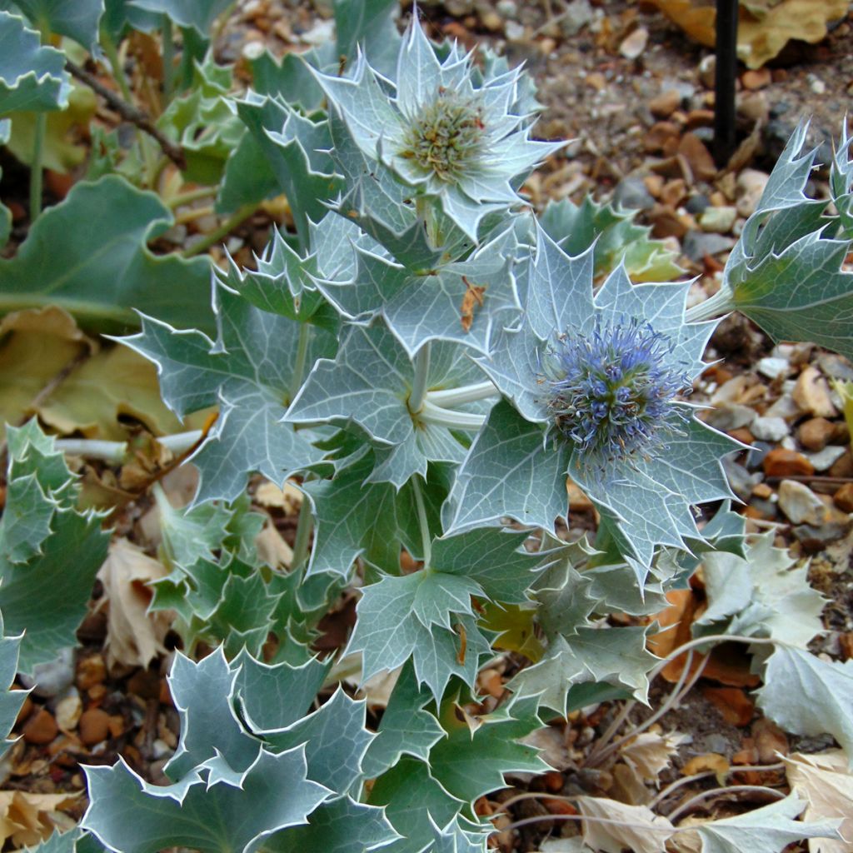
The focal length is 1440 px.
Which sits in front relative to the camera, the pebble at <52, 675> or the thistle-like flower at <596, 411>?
thistle-like flower
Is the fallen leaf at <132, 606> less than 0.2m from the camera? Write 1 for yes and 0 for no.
0
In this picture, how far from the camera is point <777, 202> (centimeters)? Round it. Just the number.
31
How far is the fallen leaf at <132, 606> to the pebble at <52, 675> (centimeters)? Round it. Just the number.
3
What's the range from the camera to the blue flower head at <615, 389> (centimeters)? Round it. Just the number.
30
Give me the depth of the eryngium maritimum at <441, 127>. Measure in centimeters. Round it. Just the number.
29
